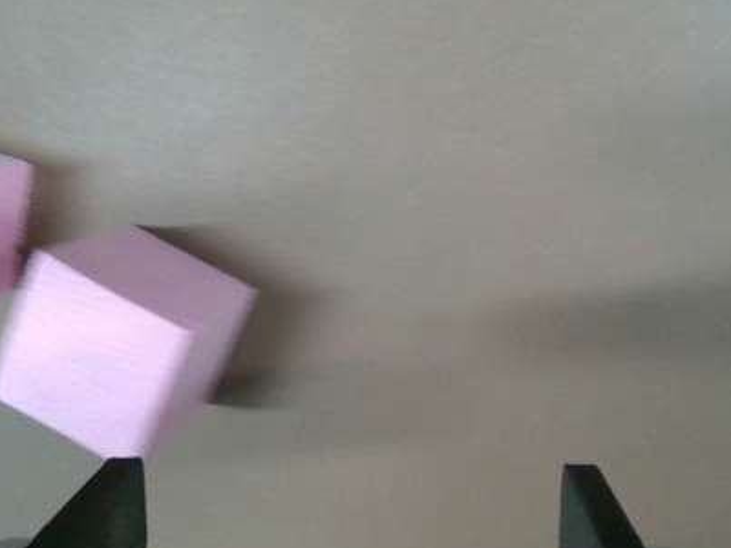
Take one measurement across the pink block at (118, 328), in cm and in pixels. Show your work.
Physical span ≈ 8.4 cm
Opposite edges: (63, 435), (164, 242)
Apparent span = √((164 − 63)² + (435 − 242)²) = 218 px
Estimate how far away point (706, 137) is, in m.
0.261
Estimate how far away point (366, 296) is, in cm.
29.3
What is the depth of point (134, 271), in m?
0.263
